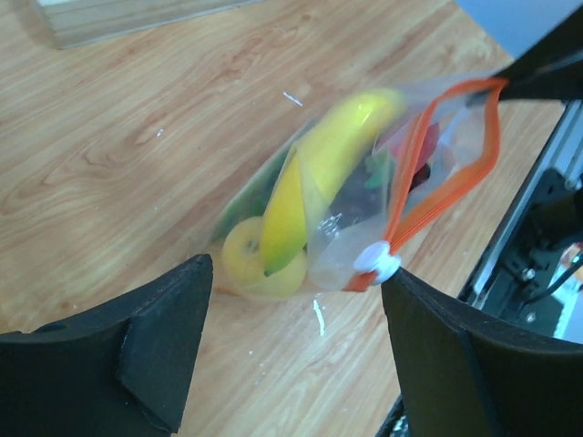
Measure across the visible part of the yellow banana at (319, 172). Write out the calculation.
True size ≈ 3.5 cm
Edge pixels: (295, 154), (339, 188)
Size in the image = √((339 − 295)² + (188 − 154)²) = 56 px
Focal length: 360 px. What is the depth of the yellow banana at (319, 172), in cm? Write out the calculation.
Depth = focal length × true size ÷ size in the image = 360 × 3.5 ÷ 56 = 22.5 cm
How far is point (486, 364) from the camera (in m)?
0.07
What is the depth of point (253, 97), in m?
0.40
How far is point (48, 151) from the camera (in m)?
0.32
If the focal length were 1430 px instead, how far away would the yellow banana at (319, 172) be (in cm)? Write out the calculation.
Depth = focal length × true size ÷ size in the image = 1430 × 3.5 ÷ 56 = 89.4 cm
